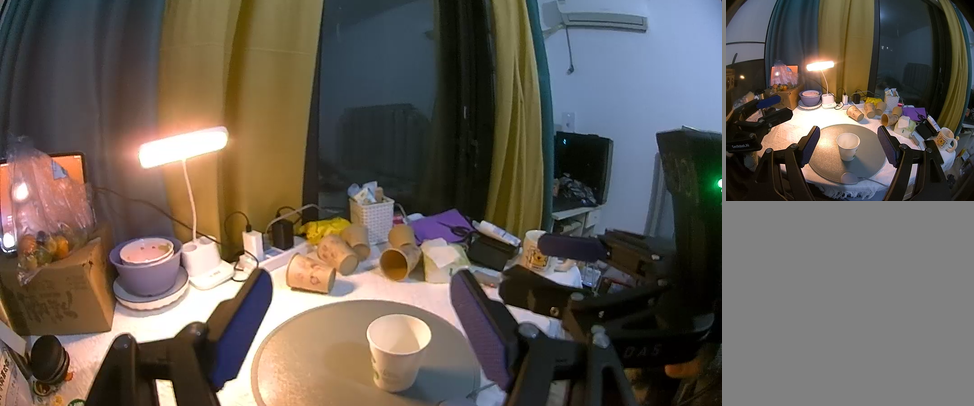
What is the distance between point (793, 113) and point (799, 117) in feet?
0.22

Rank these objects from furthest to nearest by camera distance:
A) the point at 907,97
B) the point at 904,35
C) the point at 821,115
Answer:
the point at 907,97 → the point at 904,35 → the point at 821,115

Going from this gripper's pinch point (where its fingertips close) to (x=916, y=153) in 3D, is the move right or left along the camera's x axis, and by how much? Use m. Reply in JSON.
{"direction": "right", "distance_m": 0.062}

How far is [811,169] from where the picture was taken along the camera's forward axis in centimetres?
23.5

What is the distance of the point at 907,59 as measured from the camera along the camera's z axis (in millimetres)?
687

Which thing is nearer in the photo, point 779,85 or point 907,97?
point 779,85

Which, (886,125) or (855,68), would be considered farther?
(855,68)

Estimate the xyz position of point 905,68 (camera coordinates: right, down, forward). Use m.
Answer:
(0.507, -0.295, 0.718)

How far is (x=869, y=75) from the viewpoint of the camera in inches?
27.22

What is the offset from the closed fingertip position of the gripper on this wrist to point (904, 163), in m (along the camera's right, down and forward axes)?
(0.041, 0.010, -0.078)

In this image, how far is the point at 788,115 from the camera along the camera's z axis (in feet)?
0.37

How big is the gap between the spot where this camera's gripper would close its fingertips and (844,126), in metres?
0.35

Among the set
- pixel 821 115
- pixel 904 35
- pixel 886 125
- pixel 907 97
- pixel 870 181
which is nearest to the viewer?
pixel 870 181

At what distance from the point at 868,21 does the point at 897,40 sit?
0.34m

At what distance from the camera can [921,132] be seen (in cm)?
37.9

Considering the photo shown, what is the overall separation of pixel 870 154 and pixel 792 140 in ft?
1.06

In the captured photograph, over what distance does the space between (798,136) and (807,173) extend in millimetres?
191

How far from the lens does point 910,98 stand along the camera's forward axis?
0.85 meters

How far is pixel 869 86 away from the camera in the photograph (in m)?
0.73

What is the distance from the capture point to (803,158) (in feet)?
0.21

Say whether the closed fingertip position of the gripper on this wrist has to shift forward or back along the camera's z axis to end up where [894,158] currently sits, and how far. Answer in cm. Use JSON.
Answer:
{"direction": "back", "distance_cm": 6.5}

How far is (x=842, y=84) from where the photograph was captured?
0.68m

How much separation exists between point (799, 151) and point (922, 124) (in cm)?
58.5

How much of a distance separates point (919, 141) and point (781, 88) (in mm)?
835

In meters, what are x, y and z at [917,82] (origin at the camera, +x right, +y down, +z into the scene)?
(0.710, -0.196, 0.797)

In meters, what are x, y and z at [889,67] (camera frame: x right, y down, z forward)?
(0.333, -0.274, 0.696)

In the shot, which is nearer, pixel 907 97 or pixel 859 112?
pixel 859 112
